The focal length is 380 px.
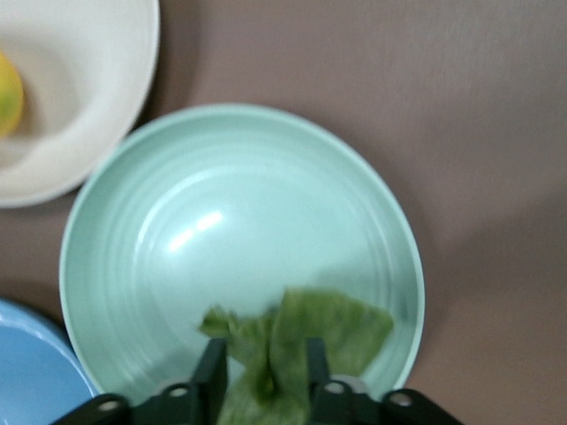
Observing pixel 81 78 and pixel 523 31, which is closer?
pixel 523 31

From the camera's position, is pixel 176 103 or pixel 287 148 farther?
pixel 176 103

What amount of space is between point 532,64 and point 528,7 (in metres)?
0.028

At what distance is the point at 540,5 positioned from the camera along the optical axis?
18.8cm

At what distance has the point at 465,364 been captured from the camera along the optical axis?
212 millimetres

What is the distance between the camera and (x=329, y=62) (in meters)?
0.206

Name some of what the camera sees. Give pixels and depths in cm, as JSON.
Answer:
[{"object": "lettuce", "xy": [298, 339], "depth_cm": 19.2}]

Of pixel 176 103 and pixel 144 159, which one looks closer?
pixel 144 159

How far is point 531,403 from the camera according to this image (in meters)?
0.209

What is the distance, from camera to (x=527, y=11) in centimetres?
18.9

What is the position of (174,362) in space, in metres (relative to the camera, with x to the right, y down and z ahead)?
(-0.063, 0.087, 0.218)

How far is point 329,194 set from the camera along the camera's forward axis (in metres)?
0.197

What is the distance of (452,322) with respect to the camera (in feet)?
0.690

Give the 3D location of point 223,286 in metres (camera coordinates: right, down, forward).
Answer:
(-0.034, 0.042, 0.214)

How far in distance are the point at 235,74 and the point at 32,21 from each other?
0.382 feet

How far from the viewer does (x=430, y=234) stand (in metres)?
0.207

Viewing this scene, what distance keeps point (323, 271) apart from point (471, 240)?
0.273ft

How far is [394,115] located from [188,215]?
12.5cm
